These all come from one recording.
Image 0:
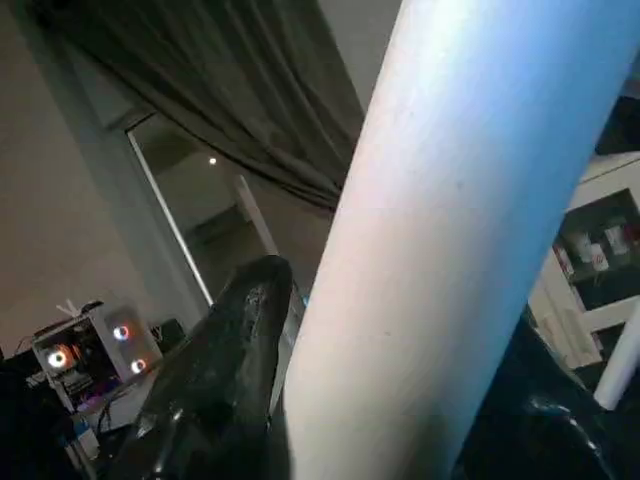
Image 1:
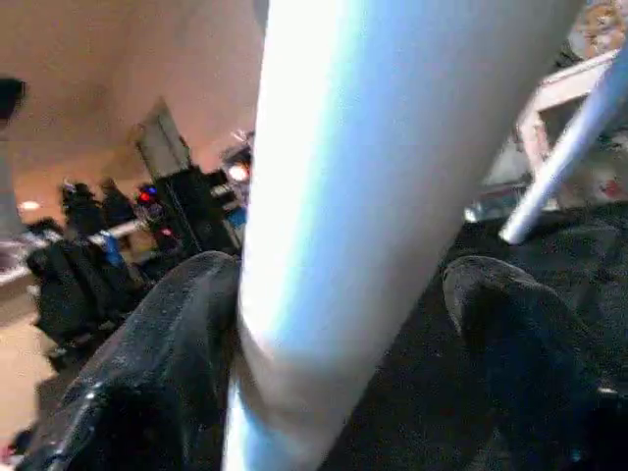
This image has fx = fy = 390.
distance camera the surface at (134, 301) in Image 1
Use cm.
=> 149.6cm
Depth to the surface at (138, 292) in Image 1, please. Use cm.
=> 152.8cm
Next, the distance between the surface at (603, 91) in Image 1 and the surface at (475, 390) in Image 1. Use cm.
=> 35.7cm
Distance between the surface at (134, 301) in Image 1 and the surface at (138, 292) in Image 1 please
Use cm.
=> 4.4cm
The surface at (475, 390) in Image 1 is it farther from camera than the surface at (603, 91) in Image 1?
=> no
